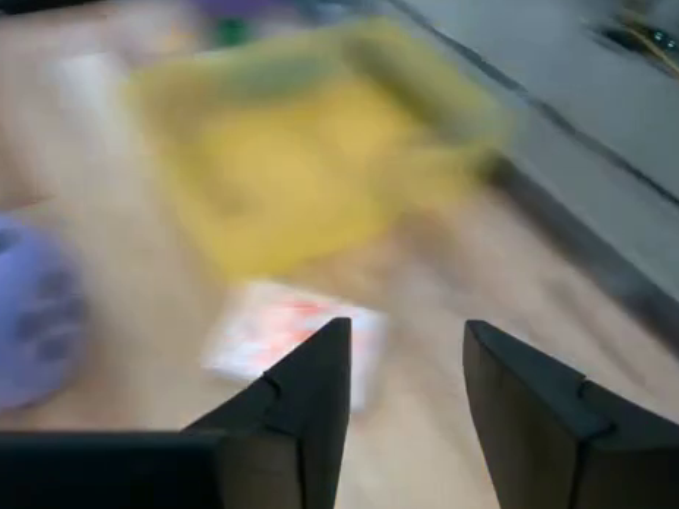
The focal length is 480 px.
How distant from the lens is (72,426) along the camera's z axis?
0.271 metres

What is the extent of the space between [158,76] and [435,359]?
0.970ft

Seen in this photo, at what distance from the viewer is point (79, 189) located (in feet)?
1.245

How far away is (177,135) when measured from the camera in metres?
0.418

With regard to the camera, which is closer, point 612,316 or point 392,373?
point 392,373

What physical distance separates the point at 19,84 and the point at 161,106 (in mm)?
166

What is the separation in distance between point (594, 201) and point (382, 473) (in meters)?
0.284

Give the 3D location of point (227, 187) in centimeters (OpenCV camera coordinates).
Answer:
(-9.0, -5.4, 39.0)

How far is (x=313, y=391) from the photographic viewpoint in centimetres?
7.1

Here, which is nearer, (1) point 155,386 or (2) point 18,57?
(1) point 155,386

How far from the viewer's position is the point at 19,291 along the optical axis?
0.239 meters

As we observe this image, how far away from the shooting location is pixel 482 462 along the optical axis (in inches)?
10.65

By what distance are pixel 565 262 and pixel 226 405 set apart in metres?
0.355

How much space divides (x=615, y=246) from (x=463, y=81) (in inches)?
7.13

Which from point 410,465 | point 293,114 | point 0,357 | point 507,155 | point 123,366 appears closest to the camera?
point 0,357

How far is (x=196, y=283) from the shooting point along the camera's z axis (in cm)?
33.3

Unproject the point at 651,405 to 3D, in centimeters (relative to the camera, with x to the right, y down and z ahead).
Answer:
(20.3, 9.8, 29.7)

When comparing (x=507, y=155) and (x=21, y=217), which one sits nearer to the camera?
(x=21, y=217)

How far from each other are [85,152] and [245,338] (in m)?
0.233

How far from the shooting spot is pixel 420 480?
0.263 meters

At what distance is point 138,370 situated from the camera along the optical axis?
29.3 cm

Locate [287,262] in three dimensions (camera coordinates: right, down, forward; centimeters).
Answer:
(-3.6, 0.6, 34.3)

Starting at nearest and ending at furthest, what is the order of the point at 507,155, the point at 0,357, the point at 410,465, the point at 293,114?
the point at 0,357
the point at 410,465
the point at 507,155
the point at 293,114
